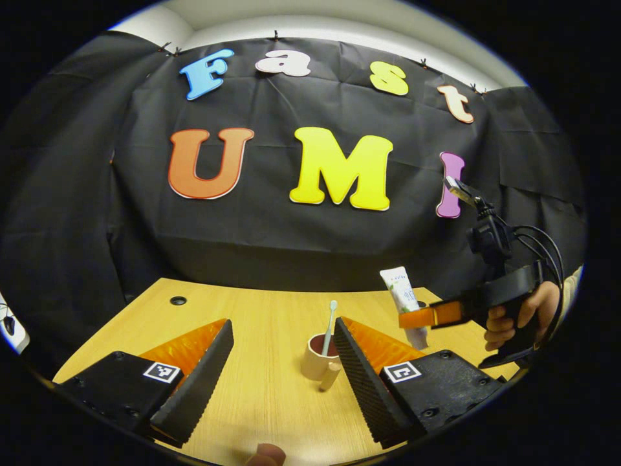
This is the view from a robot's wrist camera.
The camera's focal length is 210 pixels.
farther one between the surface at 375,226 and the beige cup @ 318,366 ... surface at 375,226
